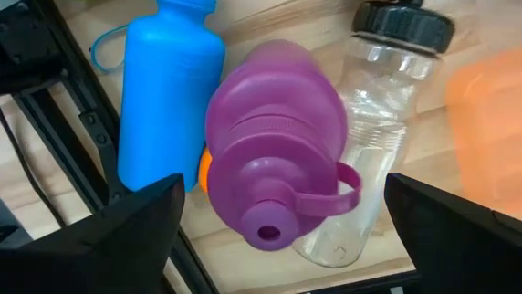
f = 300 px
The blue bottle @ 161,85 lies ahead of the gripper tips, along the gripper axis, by 111 mm.
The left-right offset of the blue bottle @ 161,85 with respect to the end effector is 80 mm to the left.
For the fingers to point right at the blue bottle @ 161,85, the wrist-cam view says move up.
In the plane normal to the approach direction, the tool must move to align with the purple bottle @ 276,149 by 5 mm to the left and 18 mm up.
